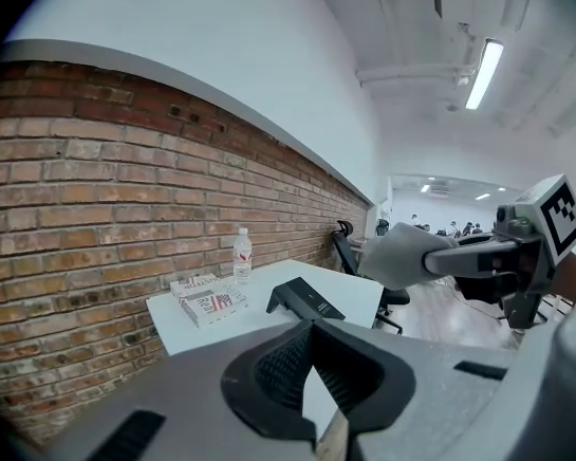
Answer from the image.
Prompt: From the spot at pixel <166, 171>, how far is the spot at pixel <335, 274>? Give it in millimeters.
Response: Around 870 mm

Prompt: Is the spot at pixel <308, 387> less than 100 mm away from where the picture was taken?
Response: No

Prompt: For this photo, is the spot at pixel <341, 295> or the spot at pixel <263, 157> closer to the camera?
Response: The spot at pixel <341, 295>

Prompt: Check if the spot at pixel <335, 274> is closer to camera than the spot at pixel <166, 171>.
Response: No

Prompt: Along the viewing direction, how far away is the spot at pixel <251, 196>? Give it in millimeters.
Response: Around 763 mm

Prompt: How far is the spot at pixel <273, 153> from me, looking through this camera? Give it in millimeters.
Response: Around 832 mm

